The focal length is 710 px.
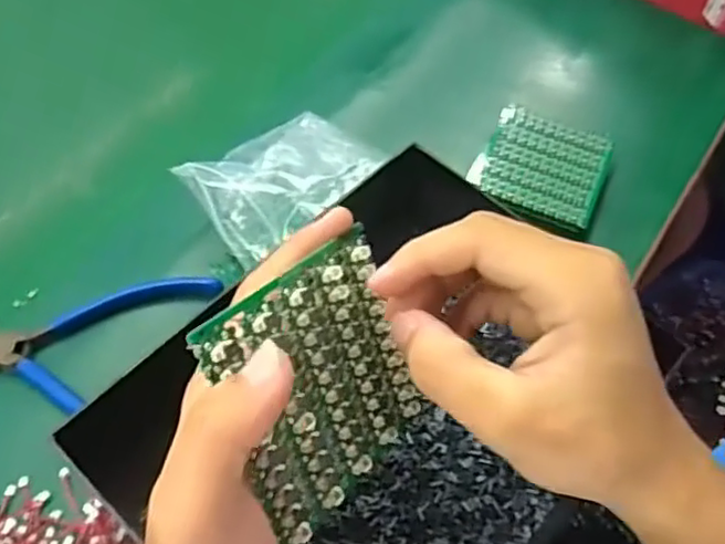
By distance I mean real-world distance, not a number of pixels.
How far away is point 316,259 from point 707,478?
0.497ft

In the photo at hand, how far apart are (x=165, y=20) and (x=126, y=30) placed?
0.175 feet

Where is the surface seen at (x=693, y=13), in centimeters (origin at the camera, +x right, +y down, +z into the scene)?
(29.2, -22.7, 60.4)

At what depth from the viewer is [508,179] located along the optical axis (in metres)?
0.479

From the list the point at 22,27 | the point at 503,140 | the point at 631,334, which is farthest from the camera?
the point at 22,27

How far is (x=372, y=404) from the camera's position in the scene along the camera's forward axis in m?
0.264

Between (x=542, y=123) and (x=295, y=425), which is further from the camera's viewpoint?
(x=542, y=123)

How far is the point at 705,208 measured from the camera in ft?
3.334

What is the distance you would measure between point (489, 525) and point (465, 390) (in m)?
0.142

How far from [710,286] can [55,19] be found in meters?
0.852

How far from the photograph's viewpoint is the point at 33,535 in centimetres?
36.1

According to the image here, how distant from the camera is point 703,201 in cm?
101.7

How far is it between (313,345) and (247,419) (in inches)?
1.99

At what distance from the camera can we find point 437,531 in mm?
329

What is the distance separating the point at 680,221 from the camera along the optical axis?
1.047 m

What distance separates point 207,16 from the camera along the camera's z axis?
0.943 metres

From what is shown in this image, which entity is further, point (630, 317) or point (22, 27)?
point (22, 27)

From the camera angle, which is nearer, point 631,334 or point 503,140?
point 631,334

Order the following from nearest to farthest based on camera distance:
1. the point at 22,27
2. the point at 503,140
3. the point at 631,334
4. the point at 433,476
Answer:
the point at 631,334 → the point at 433,476 → the point at 503,140 → the point at 22,27

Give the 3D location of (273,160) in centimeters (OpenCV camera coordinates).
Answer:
(-6.0, -7.7, 49.1)

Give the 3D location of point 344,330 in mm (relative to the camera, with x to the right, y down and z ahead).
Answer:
(-6, 21, 254)

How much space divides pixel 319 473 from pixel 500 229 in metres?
0.101

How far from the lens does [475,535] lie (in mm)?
330
